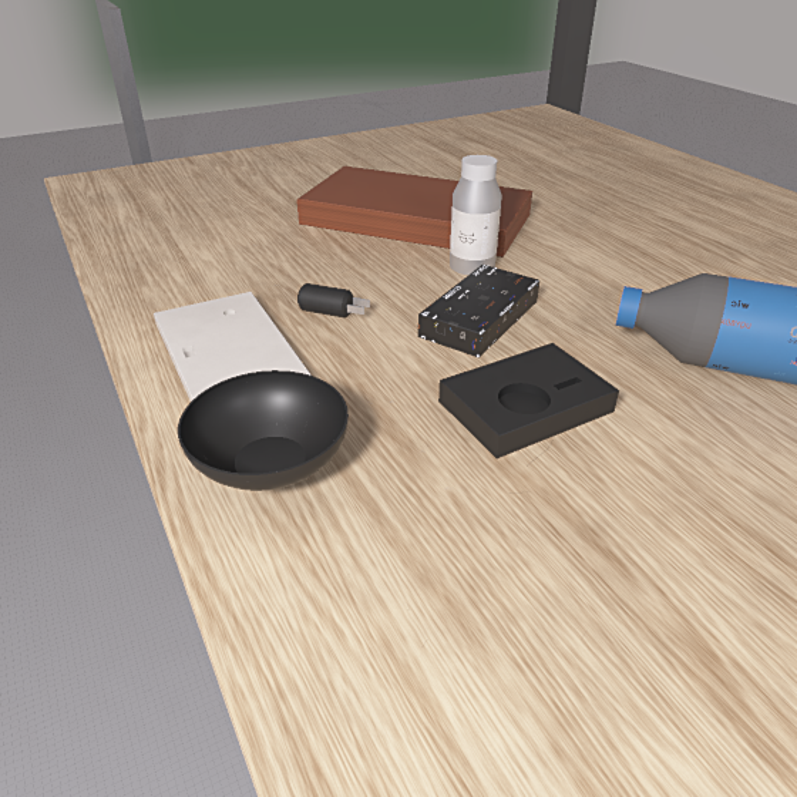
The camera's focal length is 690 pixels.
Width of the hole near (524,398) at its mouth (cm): 3.4
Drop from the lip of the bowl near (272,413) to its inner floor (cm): 3.2
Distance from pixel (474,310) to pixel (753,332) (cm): 19.4
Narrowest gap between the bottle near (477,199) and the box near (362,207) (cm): 0.5
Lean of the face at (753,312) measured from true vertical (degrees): 47
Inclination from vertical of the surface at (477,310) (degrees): 90
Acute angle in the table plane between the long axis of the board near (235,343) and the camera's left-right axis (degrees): 63
